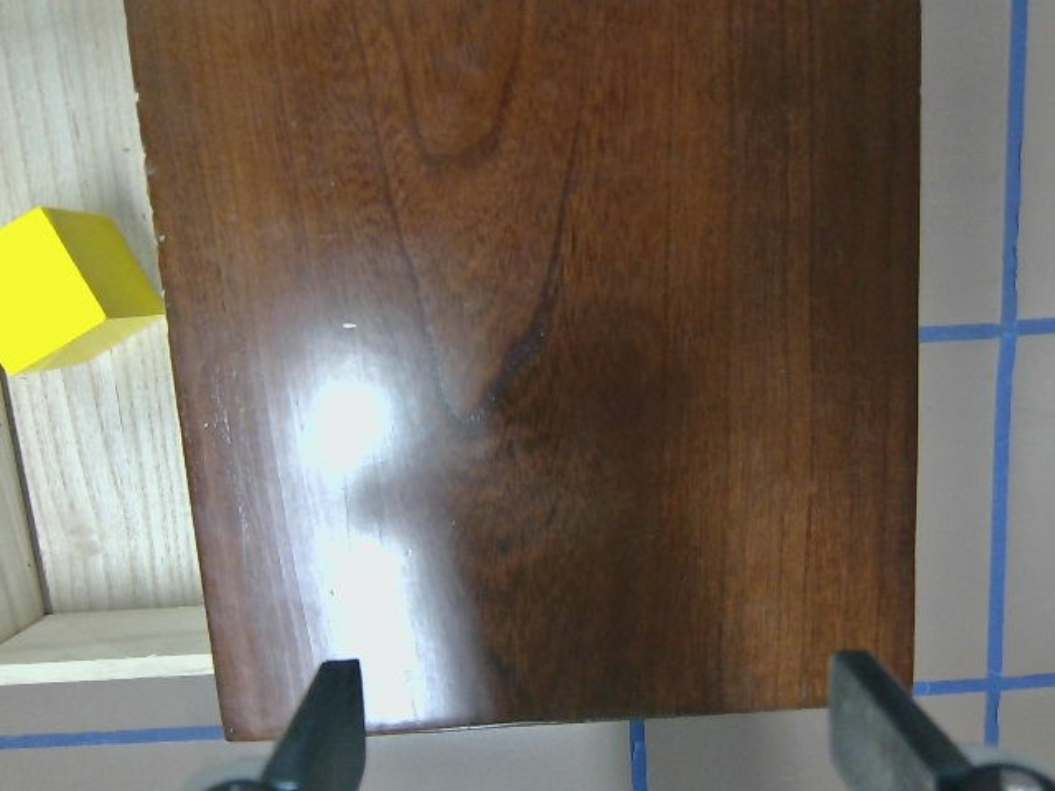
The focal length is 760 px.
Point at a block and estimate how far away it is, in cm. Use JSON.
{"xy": [66, 287], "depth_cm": 30.0}
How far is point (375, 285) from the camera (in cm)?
26.0
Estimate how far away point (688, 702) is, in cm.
28.3
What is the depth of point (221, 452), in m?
0.268
